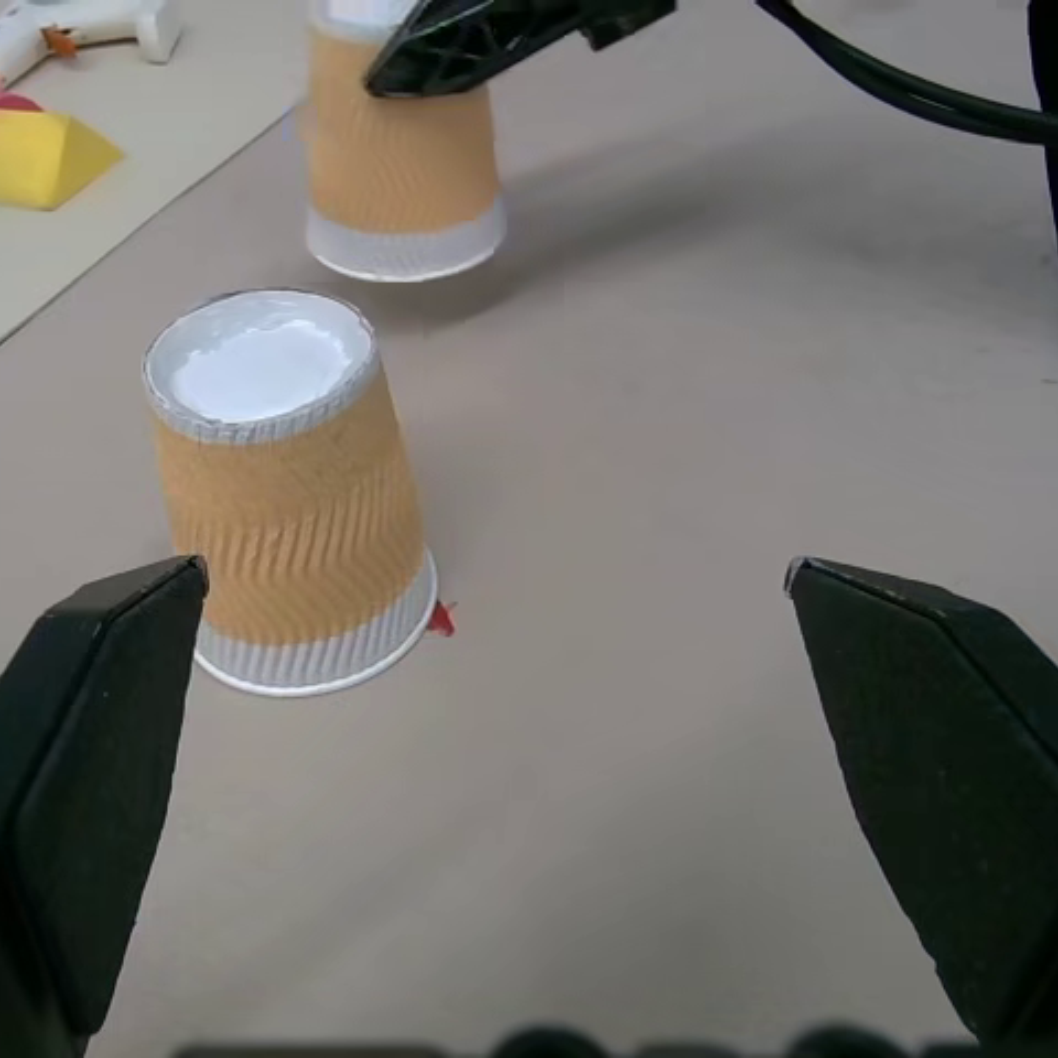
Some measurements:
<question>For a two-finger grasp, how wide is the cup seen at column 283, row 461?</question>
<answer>5.7 centimetres</answer>
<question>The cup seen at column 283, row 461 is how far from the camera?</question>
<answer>18.2 centimetres</answer>
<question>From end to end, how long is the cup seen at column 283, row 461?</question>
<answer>10.0 centimetres</answer>
